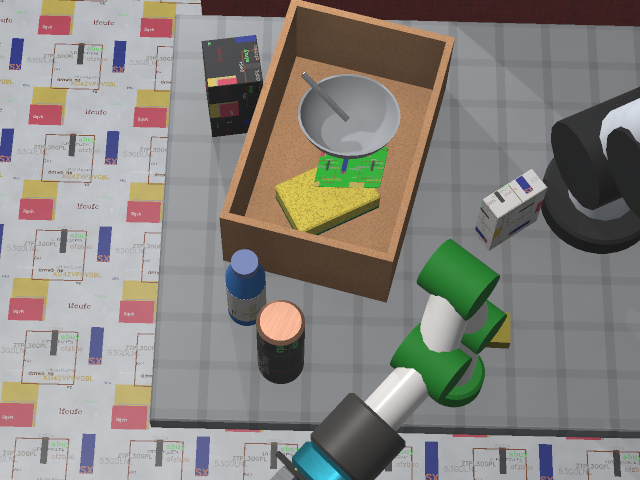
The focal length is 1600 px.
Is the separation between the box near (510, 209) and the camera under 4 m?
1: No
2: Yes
2
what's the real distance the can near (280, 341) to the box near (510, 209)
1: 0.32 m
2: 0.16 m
1
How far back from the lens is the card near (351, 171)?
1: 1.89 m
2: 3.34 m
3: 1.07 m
1
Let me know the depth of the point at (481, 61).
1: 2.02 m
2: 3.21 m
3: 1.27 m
1
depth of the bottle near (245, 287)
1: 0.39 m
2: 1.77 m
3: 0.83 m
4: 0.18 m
2
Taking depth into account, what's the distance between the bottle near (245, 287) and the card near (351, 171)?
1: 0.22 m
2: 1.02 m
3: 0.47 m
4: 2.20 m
1
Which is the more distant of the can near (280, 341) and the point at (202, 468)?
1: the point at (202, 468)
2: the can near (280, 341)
1
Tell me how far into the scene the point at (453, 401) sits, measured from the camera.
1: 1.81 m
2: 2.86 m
1
